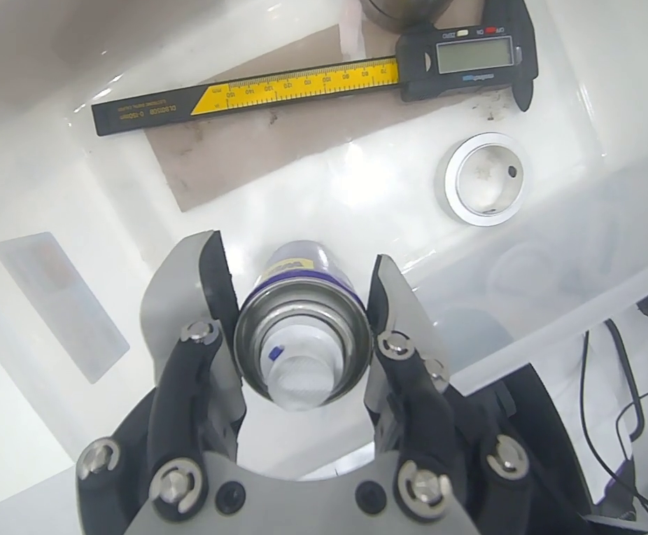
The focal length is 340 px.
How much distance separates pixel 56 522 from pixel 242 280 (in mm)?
222

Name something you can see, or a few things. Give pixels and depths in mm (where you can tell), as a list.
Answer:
- caliper (308, 85): 168 mm
- upright spray can (300, 338): 99 mm
- metal ring (481, 179)

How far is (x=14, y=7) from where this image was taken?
10.0cm

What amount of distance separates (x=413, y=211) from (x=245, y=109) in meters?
0.108

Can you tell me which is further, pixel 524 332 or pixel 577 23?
pixel 577 23

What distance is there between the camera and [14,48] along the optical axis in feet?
0.380

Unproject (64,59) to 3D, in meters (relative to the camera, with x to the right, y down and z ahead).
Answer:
(-0.119, -0.096, 0.138)

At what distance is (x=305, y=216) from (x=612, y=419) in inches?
32.99

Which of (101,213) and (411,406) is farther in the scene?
(101,213)

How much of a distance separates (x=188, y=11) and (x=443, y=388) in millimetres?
196

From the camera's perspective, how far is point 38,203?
17.5cm

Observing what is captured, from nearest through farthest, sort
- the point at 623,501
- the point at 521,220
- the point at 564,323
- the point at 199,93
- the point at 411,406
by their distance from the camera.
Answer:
the point at 411,406 < the point at 564,323 < the point at 199,93 < the point at 521,220 < the point at 623,501

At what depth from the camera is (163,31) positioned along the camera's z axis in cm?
15.8

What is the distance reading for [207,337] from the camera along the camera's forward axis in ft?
0.313

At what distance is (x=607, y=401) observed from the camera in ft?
2.199

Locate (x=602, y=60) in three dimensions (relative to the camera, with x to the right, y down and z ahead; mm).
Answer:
(162, -120, 190)

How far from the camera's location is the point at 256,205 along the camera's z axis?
0.610 ft

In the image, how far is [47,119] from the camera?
166 millimetres
